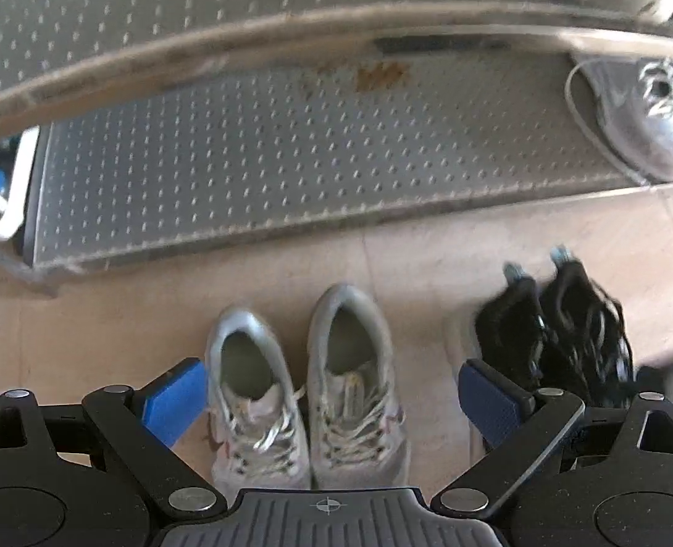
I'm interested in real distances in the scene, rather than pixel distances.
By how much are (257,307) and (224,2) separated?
13.06 inches

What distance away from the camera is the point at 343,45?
0.754 ft

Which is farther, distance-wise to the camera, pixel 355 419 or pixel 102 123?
pixel 102 123

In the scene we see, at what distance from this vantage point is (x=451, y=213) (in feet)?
1.736

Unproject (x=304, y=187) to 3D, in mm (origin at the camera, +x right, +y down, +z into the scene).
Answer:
(-34, -92, 487)

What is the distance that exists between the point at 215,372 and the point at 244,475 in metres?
0.102

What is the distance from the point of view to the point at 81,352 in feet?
1.594

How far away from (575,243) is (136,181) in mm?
534

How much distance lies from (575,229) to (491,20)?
1.209 feet

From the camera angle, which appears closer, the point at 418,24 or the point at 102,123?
the point at 418,24

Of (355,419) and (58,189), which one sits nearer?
(355,419)

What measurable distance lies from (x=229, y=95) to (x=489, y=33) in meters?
0.382

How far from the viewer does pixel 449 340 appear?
48.1cm

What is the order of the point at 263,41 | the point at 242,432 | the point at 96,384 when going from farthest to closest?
the point at 96,384 > the point at 242,432 > the point at 263,41

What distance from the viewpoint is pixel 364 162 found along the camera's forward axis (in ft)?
1.624

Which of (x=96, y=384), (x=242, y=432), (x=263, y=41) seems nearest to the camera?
(x=263, y=41)

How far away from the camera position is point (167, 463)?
0.231 feet

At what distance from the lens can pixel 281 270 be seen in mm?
513

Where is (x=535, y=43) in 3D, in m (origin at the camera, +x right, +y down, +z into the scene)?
(0.122, -0.139, 0.236)

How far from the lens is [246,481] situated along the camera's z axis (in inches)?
15.63

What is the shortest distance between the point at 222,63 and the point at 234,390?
11.45 inches

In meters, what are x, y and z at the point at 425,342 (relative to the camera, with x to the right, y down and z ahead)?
(0.094, 0.074, 0.481)

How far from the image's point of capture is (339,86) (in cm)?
52.9
